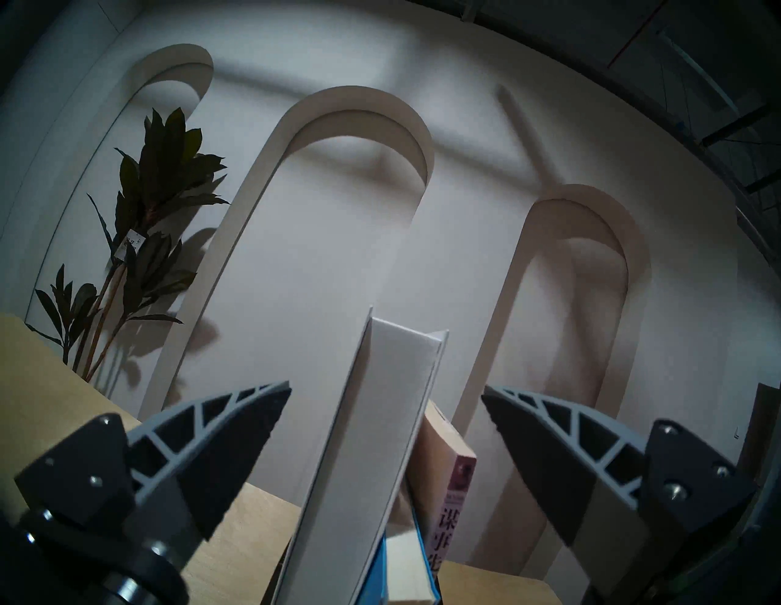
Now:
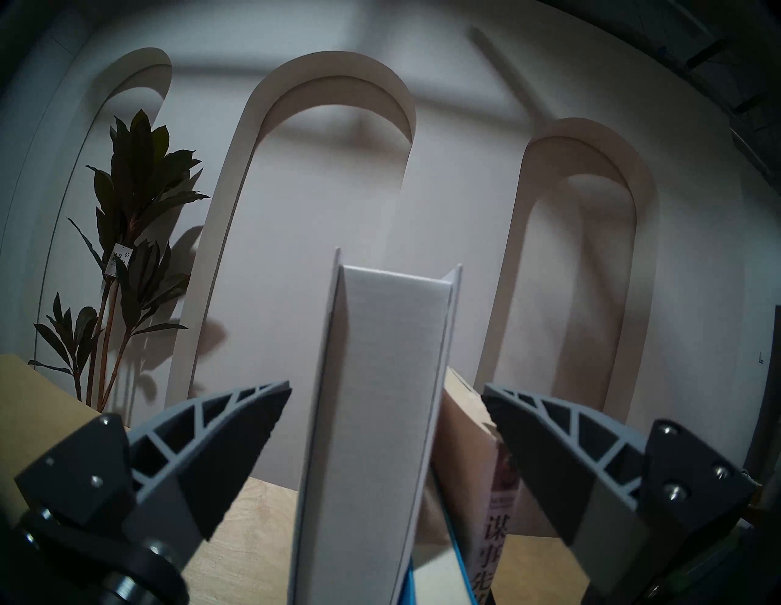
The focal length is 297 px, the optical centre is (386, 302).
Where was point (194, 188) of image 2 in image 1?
[215, 192]
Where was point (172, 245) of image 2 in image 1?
[184, 242]
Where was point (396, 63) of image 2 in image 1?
[424, 109]
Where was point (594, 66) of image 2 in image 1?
[609, 136]
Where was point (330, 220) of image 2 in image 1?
[338, 244]
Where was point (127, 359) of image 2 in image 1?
[118, 342]
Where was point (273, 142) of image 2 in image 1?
[296, 162]
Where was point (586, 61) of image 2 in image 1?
[602, 131]
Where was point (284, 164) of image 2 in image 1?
[304, 184]
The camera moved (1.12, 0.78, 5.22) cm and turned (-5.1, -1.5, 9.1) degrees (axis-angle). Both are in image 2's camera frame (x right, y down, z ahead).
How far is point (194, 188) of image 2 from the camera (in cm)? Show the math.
Match in image 1: (215, 192)
Lens distortion: too large to triangulate
Depth ~ 122.1 cm
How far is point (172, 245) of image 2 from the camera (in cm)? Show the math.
Match in image 1: (184, 242)
Lens distortion: too large to triangulate
Depth ~ 121.2 cm
